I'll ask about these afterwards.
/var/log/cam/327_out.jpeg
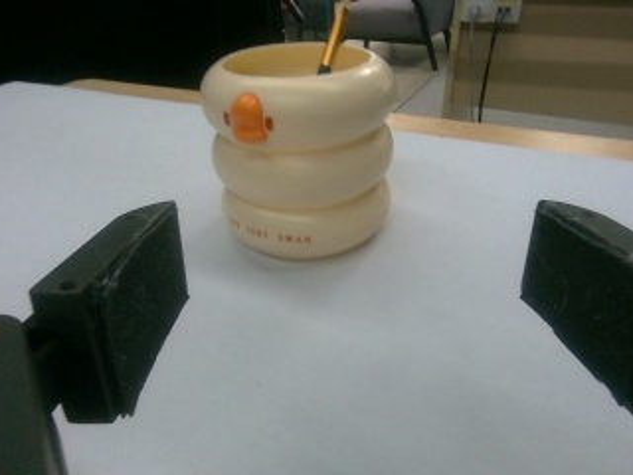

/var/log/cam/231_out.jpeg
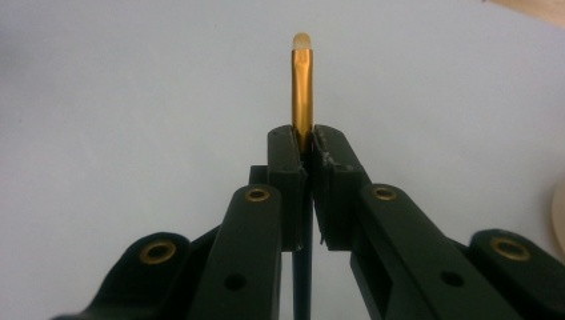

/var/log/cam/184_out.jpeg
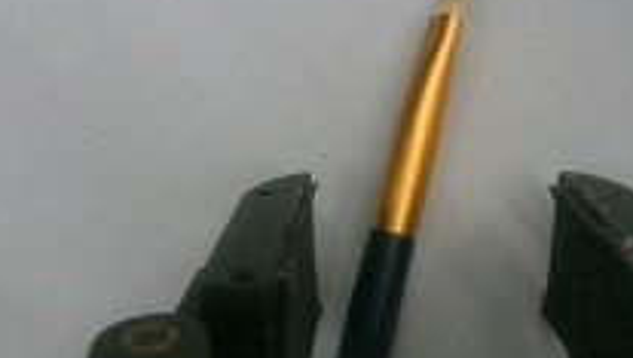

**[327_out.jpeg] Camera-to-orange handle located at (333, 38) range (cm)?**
About 23.5 centimeters from the camera.

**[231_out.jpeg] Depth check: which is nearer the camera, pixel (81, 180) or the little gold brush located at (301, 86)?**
The little gold brush located at (301, 86) is closer to the camera.

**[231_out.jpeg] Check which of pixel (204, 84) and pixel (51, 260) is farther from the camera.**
It would be pixel (204, 84).

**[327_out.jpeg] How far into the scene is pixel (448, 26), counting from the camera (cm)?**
342.8 centimeters, roughly.

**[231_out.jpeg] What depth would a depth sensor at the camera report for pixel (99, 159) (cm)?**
Looks like 20.1 centimeters.

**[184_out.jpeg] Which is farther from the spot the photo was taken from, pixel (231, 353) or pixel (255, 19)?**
My answer is pixel (255, 19).

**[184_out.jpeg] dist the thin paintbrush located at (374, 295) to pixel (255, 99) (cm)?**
Around 3.9 centimeters.

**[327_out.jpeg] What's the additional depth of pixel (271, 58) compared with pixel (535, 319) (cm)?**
I'd say 5.6 centimeters.

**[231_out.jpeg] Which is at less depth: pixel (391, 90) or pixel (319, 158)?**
Pixel (319, 158), I think.

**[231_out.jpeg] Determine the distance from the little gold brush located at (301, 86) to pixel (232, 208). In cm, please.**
It comes to 5.1 centimeters.

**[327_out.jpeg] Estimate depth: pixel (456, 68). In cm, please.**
Roughly 144.6 centimeters.

